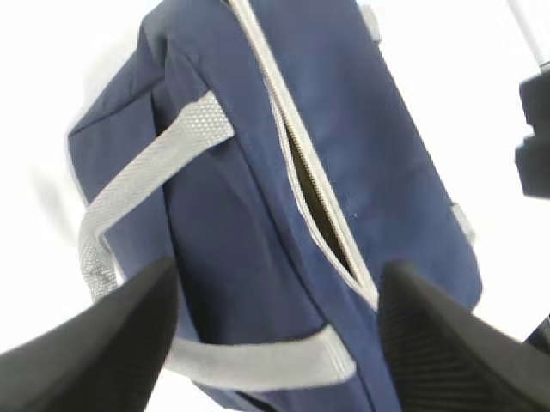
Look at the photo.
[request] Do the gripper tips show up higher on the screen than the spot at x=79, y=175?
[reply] No.
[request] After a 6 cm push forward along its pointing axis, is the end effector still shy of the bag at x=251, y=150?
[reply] No.
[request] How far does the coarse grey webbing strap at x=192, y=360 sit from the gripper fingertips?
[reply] Something like 9.0 cm.
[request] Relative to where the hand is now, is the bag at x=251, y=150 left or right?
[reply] Confirmed: left.
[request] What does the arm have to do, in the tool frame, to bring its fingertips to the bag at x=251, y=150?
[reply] The hand-frame displacement from the fingertips to the bag at x=251, y=150 is 1.0 cm to the left, 3.7 cm up and 3.1 cm forward.
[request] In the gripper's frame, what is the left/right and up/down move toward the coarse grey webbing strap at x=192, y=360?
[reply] You'd move 3.9 cm to the left and 6.5 cm down.
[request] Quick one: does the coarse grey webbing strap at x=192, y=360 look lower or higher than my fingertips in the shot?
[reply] The coarse grey webbing strap at x=192, y=360 is lower in the shot.
